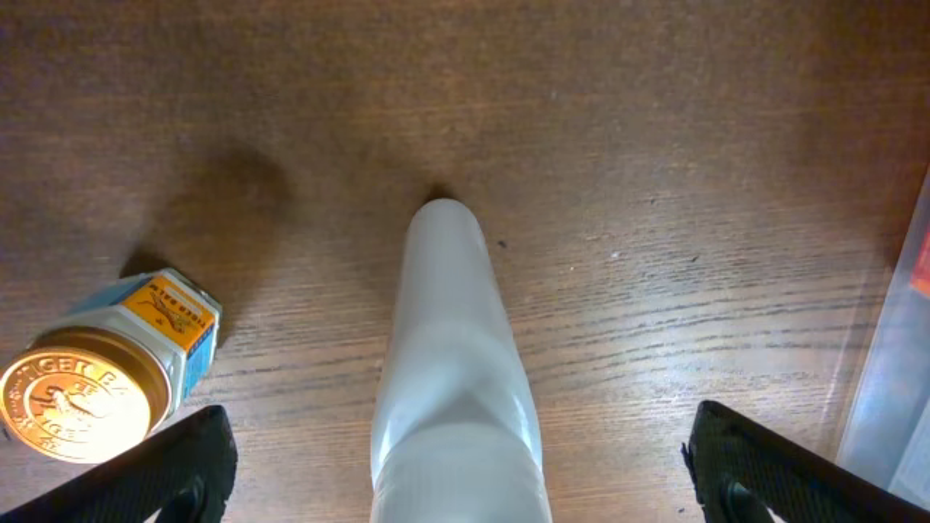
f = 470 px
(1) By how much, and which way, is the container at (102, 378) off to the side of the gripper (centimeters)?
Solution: 9.6 centimeters to the left.
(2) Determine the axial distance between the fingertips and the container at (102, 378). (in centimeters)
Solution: Estimated 2.7 centimeters.
